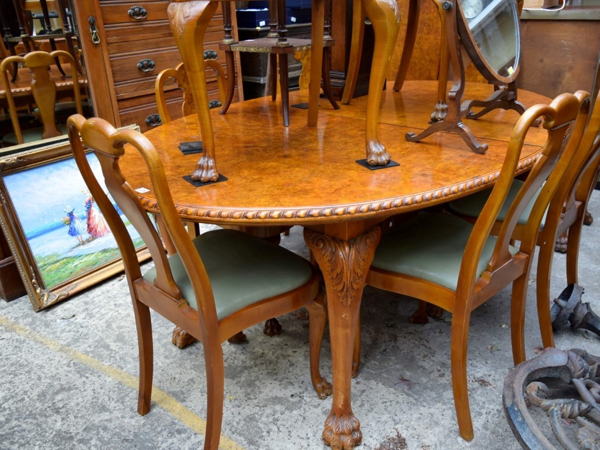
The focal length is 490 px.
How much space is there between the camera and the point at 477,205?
2150 millimetres

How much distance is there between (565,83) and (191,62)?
2.50 metres

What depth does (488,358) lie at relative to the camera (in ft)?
6.71

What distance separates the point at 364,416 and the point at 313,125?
3.86ft

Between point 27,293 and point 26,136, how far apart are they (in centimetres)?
81

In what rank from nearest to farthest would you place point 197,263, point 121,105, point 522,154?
point 197,263 → point 522,154 → point 121,105

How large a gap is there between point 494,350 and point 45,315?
2126mm

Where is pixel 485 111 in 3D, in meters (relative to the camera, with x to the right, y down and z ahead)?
(0.78, -0.48, 2.07)

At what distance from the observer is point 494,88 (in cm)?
255

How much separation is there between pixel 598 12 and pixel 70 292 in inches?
126

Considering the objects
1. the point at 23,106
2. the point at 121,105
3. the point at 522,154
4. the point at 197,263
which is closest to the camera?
the point at 197,263

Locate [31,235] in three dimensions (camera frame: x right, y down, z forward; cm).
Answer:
(-137, 6, 250)

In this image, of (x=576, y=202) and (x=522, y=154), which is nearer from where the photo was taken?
(x=522, y=154)

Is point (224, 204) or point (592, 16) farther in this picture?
point (592, 16)

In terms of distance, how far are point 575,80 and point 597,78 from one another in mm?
118

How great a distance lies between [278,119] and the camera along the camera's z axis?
2.25 m

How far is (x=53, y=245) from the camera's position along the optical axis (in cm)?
258

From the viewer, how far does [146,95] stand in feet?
10.0

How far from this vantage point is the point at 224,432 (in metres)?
1.72

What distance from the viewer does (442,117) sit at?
203 centimetres

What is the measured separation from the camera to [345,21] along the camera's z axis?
2.54m

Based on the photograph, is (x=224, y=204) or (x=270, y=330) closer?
(x=224, y=204)

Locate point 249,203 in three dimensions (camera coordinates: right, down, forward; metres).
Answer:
(-0.14, -0.06, 1.34)
